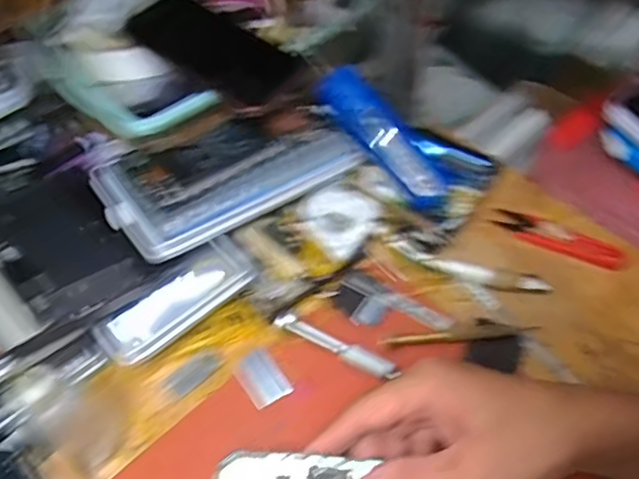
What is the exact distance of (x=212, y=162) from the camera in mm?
441

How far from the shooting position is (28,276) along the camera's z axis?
381 mm

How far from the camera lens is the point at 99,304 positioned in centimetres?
37.8

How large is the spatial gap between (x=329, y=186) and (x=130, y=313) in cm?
17.7

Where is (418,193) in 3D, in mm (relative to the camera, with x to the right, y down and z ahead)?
(80, -37, 466)

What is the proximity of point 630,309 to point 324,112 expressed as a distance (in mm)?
273

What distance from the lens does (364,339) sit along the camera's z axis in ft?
1.296

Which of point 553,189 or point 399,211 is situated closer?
point 399,211

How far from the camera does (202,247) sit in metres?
0.421

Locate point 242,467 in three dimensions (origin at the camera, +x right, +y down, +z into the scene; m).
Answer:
(-0.044, 0.130, 0.335)

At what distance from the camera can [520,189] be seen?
47.6cm

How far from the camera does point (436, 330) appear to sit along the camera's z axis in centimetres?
39.9

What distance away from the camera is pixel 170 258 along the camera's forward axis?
0.412 metres

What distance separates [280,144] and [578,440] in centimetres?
28.4

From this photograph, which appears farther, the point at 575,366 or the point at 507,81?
the point at 507,81

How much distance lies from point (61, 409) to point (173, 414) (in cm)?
7.3

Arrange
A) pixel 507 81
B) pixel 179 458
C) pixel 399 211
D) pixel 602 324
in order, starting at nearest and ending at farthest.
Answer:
pixel 179 458, pixel 602 324, pixel 399 211, pixel 507 81

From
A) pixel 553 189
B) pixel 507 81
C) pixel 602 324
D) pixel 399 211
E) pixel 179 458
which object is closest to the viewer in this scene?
pixel 179 458

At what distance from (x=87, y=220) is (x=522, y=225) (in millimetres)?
327

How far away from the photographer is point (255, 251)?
0.433 meters

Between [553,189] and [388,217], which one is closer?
[388,217]

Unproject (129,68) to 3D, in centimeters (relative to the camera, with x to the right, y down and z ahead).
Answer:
(-15.2, -13.7, 47.5)

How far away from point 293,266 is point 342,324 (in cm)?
5.7
